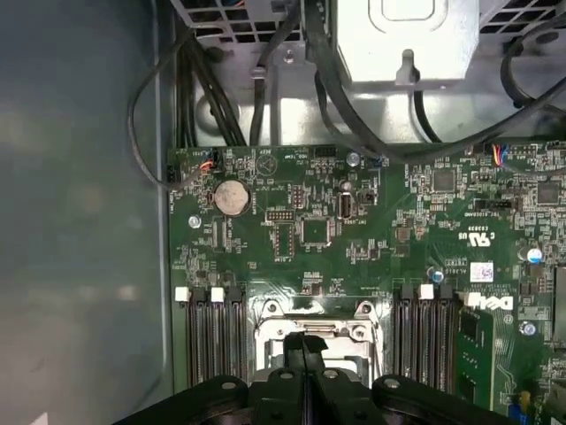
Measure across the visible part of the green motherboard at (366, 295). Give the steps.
True size ≈ 12.9 cm
Edge pixels: (366, 380), (368, 158)
Size in the image = √((368 - 366)² + (380 - 158)²) = 222 px
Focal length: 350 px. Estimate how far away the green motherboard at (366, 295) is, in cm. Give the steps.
Depth = focal length × true size / size in the image = 350 × 12.9 / 222 = 20.3 cm
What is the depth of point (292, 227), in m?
0.21
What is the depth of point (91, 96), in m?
0.14
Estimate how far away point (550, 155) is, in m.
0.20
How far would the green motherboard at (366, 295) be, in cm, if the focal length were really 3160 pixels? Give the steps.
Depth = focal length × true size / size in the image = 3160 × 12.9 / 222 = 183.6 cm
